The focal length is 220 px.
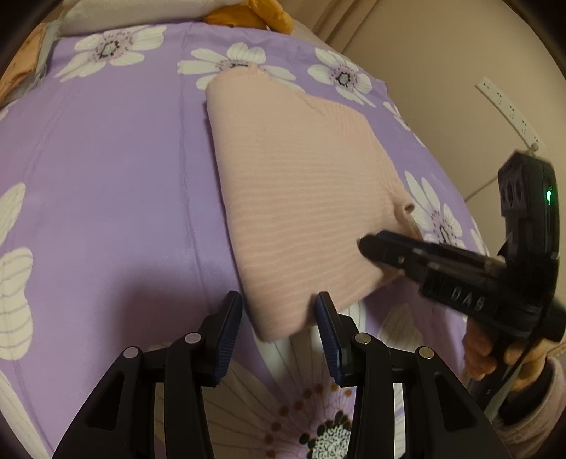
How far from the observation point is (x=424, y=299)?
0.185 m

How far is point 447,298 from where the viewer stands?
0.089 metres

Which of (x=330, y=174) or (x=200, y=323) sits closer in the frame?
(x=200, y=323)

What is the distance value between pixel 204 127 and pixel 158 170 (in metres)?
0.070

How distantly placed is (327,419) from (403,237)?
0.139 m

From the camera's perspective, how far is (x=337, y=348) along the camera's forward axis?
0.074m

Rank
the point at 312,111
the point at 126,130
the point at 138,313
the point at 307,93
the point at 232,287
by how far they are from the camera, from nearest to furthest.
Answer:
the point at 138,313
the point at 232,287
the point at 126,130
the point at 312,111
the point at 307,93

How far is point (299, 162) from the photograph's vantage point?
0.156m

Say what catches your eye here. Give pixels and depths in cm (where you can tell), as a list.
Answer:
- power strip (505,109)
- purple flowered bedsheet (105,197): 11.0 cm
- pink ribbed garment (301,197): 14.7 cm

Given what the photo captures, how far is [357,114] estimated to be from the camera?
0.798ft

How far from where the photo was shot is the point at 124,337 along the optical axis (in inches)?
3.24

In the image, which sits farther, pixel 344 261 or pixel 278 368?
pixel 344 261

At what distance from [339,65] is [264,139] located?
51.4 cm

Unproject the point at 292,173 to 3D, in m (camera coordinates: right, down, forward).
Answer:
(0.007, -0.049, 0.149)

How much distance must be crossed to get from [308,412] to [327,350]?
0.179 ft

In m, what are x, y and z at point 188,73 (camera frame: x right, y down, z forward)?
(-0.138, -0.251, 0.230)

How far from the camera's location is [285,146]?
0.511ft

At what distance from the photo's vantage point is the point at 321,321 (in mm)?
102
